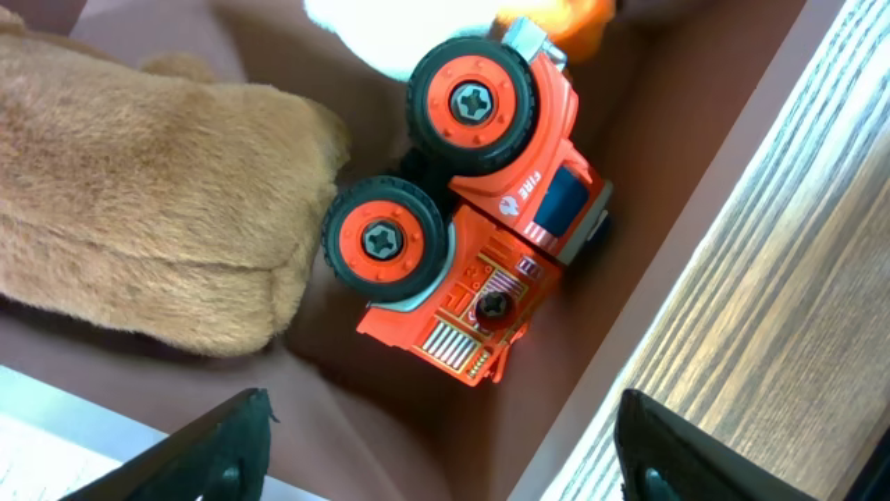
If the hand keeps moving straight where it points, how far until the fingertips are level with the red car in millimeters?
Roughly 42 mm.
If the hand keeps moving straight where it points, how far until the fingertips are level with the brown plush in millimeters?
Roughly 28 mm.
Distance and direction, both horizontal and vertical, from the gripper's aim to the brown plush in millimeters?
62 mm left; 44 mm up.
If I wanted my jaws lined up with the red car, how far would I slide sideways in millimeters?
3 mm right.
